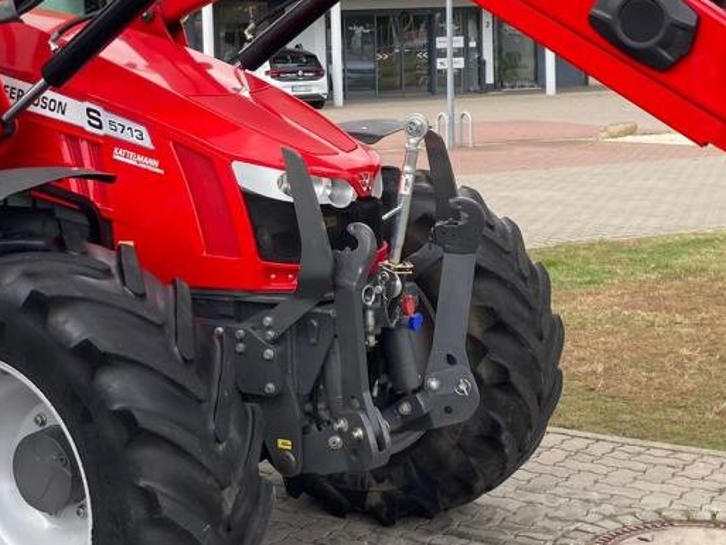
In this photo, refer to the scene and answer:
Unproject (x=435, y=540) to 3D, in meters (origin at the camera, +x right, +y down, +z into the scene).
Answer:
(0.24, 0.91, 5.11)

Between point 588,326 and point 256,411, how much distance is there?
518cm

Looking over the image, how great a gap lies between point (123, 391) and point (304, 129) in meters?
1.33

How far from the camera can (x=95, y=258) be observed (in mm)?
3808

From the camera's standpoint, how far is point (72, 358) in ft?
11.4

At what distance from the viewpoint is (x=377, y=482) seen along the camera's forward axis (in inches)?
204

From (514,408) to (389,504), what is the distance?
0.61 metres

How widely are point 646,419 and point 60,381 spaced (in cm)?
385

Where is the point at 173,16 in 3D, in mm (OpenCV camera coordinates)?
(-624, -843, 4675)

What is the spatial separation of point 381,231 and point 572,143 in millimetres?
19060

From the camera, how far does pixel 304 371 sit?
3946 millimetres

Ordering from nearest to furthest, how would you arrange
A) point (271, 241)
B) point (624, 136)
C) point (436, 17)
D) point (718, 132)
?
point (718, 132), point (271, 241), point (624, 136), point (436, 17)

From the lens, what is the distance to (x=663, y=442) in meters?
6.37

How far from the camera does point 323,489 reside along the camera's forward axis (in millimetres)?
5267

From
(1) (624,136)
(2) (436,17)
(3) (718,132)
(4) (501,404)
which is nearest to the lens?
(3) (718,132)

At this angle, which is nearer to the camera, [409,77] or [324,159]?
[324,159]

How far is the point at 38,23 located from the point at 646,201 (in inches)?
447

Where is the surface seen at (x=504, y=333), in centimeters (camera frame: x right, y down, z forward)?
(46, 19, 482)

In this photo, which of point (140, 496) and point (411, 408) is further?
point (411, 408)

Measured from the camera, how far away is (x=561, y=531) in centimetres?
522

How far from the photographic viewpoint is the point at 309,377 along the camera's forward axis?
3.94 meters

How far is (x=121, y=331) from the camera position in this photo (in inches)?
136

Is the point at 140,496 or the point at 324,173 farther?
the point at 324,173
